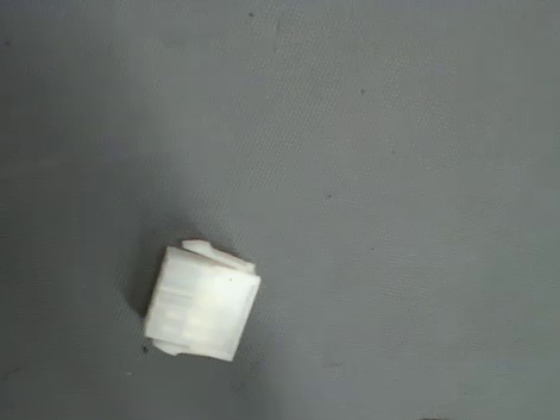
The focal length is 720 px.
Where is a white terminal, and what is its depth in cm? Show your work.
Location: (205, 292)
Edge pixels: (184, 352), (218, 251)
Apparent size = sqrt((218 - 184)^2 + (352 - 251)^2) = 107 px
Actual size ≈ 2.7 cm
Depth = focal length * actual size / apparent size = 720 * 2.7 / 107 = 18.2 cm
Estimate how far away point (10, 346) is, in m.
0.193
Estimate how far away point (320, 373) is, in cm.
19.9
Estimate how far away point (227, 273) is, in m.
0.174
